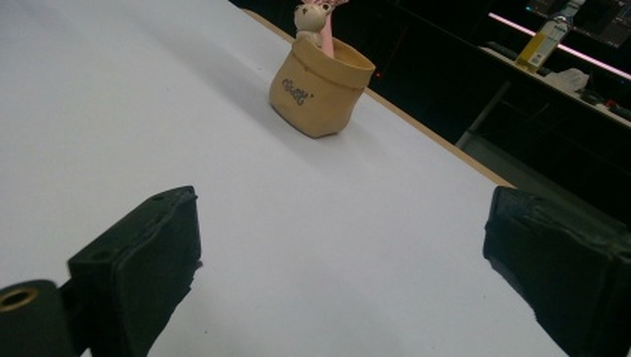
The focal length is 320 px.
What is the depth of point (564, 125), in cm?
142.8
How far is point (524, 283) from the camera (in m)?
0.077
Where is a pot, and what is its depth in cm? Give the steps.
Pixel: (320, 89)
Opposite edges: (282, 65), (355, 105)
Size in the image = sqrt((355 - 282)**2 + (105 - 65)**2) = 83 px
Actual size ~ 7.8 cm
Distance = focal length * actual size / size in the image = 320 * 7.8 / 83 = 30.1 cm
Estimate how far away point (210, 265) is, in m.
0.165
